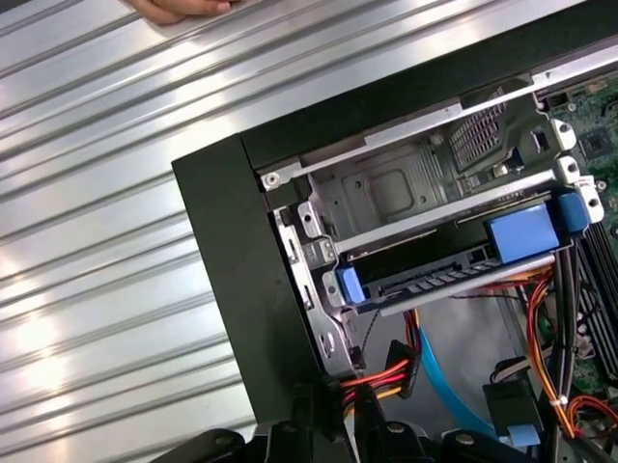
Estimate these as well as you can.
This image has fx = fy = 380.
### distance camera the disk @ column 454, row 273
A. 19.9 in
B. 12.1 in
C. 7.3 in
C

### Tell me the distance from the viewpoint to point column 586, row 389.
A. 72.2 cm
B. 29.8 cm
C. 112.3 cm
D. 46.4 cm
B

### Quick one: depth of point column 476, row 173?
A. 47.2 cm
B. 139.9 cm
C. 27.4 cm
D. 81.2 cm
C

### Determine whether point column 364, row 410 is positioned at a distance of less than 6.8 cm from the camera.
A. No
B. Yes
A

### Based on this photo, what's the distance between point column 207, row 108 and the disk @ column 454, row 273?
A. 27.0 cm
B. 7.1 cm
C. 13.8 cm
A

